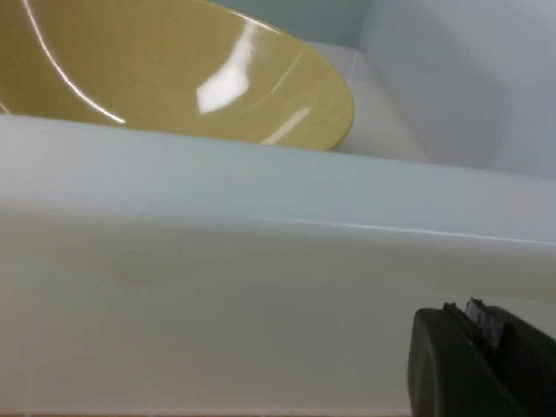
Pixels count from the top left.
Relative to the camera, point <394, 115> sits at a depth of 0.51 m.
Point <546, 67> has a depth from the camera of 0.35 m.
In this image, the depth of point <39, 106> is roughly 0.30 m.
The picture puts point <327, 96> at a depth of 0.33 m.
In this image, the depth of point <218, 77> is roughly 0.37 m.
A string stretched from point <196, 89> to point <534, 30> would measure 0.23 m.
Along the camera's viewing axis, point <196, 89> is 0.36 m out.
